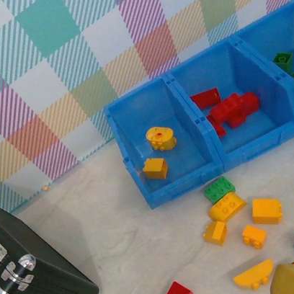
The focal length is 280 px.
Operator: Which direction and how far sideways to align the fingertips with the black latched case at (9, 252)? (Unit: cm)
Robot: 15.5 cm to the left, approximately.
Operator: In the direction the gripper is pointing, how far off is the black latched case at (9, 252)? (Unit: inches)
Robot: Approx. 8.7 in.
